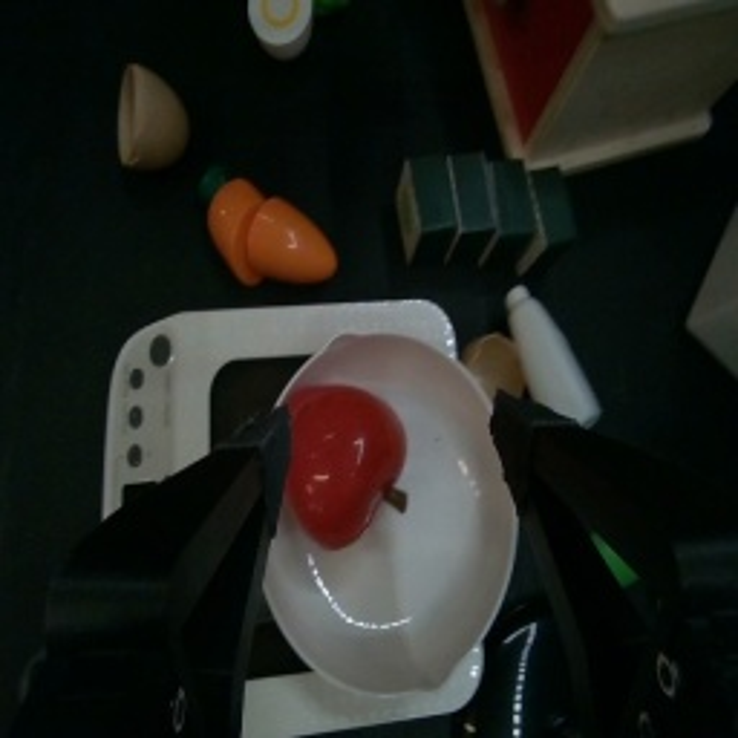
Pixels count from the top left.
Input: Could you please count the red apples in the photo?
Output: There is one red apple.
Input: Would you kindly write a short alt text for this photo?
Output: A gripper's dark fingers reach around a white bowl holding a red toy apple, with other toys scattered on a dark surface.
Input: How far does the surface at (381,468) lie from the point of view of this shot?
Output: 18.6 centimetres
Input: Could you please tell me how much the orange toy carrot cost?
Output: I'm sorry, but I can't tell the carrot's price from a photo.
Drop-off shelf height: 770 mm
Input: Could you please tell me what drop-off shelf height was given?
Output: The drop-off shelf height given is 770 mm.
